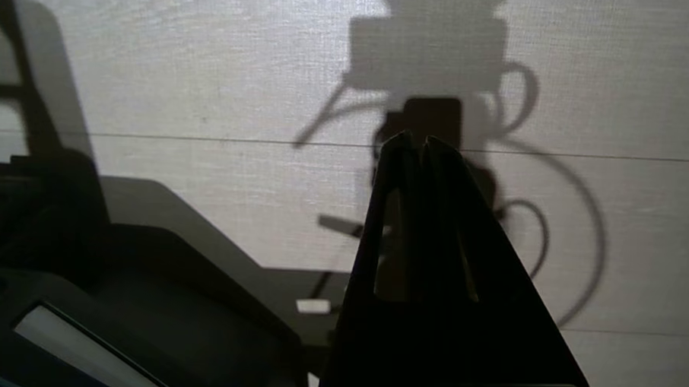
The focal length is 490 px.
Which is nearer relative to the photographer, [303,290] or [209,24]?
[209,24]

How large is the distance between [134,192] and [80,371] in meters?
0.22

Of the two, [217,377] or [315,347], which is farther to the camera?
[315,347]

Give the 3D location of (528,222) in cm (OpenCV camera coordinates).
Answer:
(17.5, 2.7, 45.9)

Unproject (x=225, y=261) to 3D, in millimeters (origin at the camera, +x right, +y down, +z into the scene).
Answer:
(-120, 68, 507)

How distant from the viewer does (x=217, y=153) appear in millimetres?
456

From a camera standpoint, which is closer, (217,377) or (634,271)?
(217,377)

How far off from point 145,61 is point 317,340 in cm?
32.7

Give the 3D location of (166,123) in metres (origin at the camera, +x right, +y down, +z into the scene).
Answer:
(-0.160, -0.064, 0.449)

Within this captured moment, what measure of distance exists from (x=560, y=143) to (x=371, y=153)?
0.17 metres

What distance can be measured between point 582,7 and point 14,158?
0.52 meters

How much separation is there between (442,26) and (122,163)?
31.7 centimetres

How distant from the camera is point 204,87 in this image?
1.413ft

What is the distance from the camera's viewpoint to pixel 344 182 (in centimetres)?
45.8

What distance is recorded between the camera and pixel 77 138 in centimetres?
46.3

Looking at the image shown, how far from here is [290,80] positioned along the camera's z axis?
0.42 metres

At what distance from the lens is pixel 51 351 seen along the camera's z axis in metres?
0.28

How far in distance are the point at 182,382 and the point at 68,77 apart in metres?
0.28

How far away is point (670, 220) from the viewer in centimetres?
44.6

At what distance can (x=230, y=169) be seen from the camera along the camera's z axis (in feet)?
1.52

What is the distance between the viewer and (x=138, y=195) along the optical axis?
0.48m
